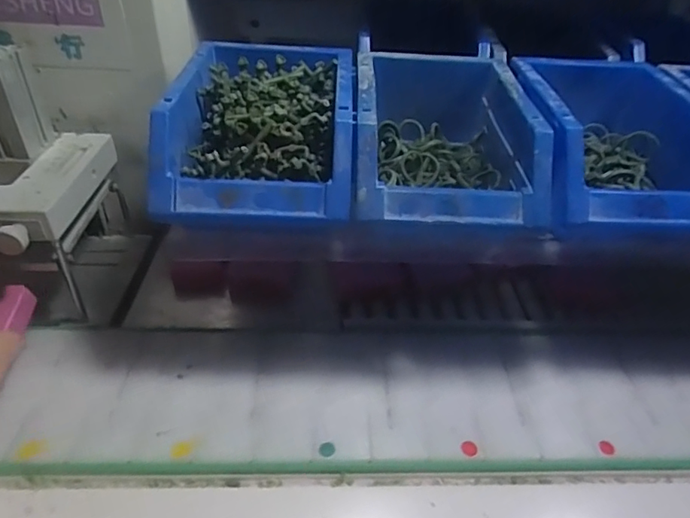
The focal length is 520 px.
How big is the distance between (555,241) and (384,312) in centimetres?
16.1

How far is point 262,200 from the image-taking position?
0.324 metres

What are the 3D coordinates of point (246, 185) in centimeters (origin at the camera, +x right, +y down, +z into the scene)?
(-6.1, -4.6, 32.3)

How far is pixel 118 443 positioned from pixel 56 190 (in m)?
0.185

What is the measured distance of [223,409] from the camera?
363 millimetres

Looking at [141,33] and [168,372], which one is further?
[141,33]

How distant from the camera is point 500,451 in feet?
1.128

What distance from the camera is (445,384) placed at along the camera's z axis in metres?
0.386

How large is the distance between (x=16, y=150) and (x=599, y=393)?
1.595 ft

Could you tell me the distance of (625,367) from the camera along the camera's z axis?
15.80 inches

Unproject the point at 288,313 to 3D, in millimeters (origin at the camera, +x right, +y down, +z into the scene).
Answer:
(-49, 47, 450)

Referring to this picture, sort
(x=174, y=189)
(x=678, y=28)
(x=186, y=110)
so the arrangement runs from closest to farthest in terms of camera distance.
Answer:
1. (x=174, y=189)
2. (x=186, y=110)
3. (x=678, y=28)

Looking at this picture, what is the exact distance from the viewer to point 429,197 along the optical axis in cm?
32.3

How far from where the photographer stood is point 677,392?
37.9 cm

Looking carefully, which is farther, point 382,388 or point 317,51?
point 317,51

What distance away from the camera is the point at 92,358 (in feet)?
1.280

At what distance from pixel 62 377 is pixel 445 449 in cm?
27.3

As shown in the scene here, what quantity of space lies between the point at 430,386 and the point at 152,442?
19.6cm

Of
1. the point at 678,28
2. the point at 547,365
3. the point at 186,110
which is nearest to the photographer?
the point at 186,110

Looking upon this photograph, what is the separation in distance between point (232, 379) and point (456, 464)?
171mm

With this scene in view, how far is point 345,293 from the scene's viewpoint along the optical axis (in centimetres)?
45.8

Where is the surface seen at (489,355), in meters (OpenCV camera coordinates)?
(0.116, 0.077, 0.407)
